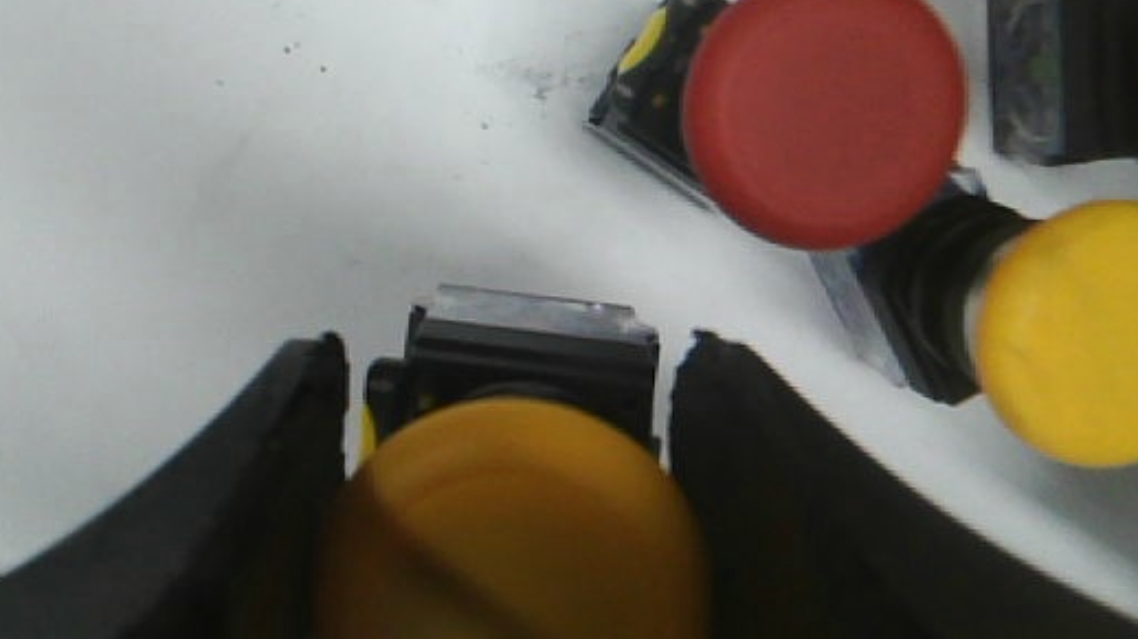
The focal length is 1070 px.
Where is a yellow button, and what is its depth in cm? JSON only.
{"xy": [515, 583], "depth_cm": 9.8}
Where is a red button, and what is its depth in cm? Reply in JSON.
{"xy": [820, 104], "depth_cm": 14.3}
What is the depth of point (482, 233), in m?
0.22
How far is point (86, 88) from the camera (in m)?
0.21
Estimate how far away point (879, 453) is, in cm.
22.8
